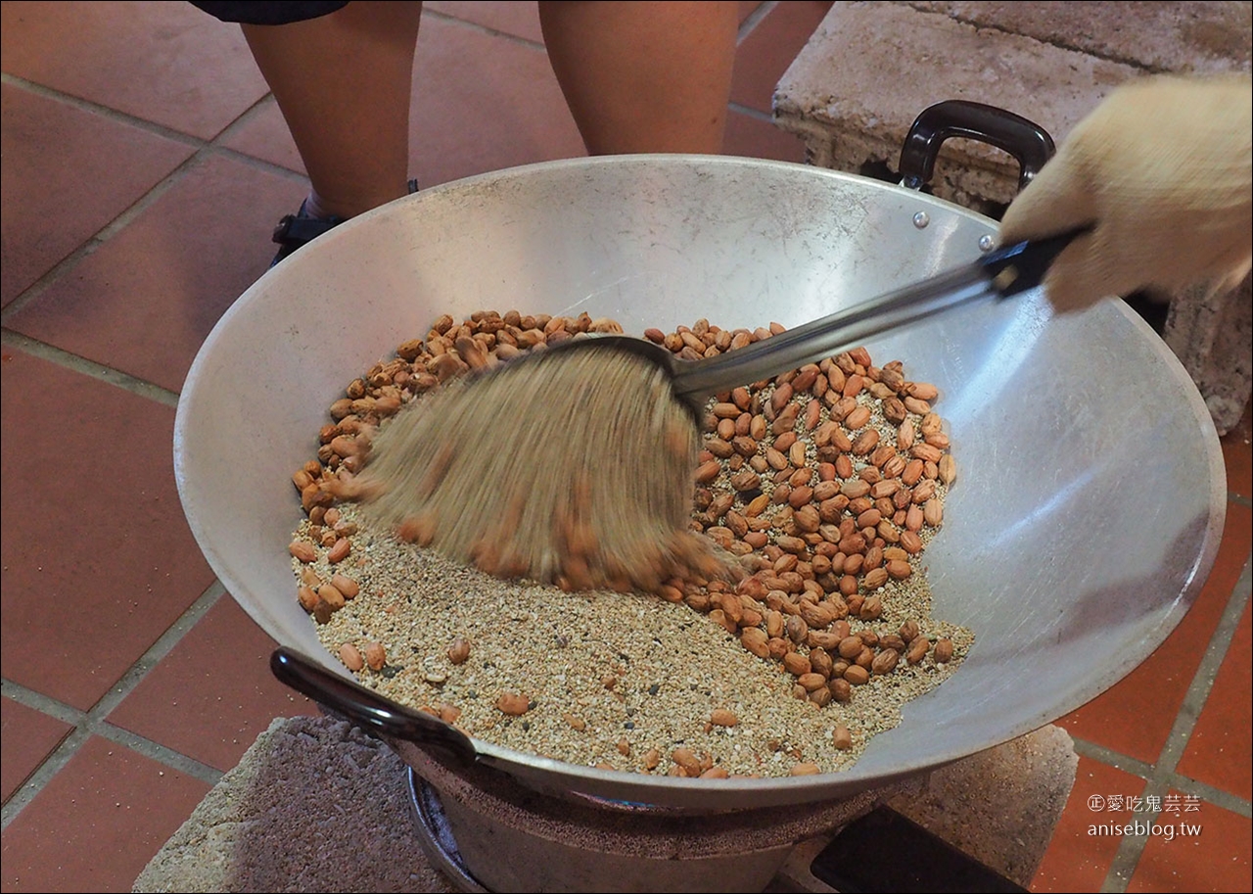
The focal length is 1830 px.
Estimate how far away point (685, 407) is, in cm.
96.4
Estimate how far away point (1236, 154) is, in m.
0.754
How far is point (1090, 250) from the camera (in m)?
0.803
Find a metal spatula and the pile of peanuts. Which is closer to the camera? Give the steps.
Metal spatula: pixel (846, 324), depth ≈ 87.8 cm
Pile of peanuts: pixel (757, 492), depth ≈ 103.6 cm
Comparison: 87.8 < 103.6
Closer: metal spatula
